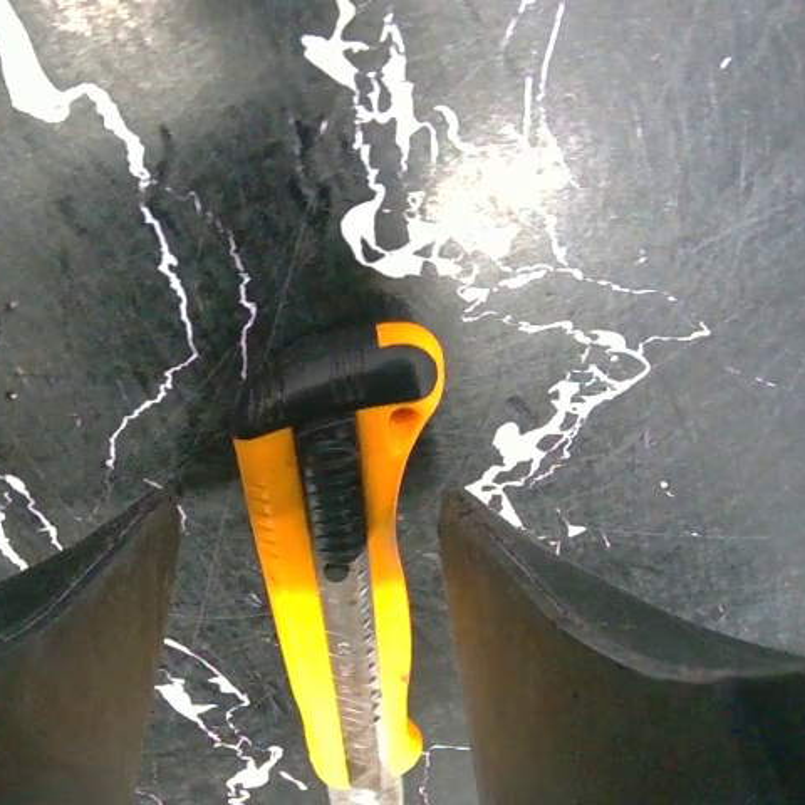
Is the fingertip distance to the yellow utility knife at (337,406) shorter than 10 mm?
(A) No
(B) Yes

A

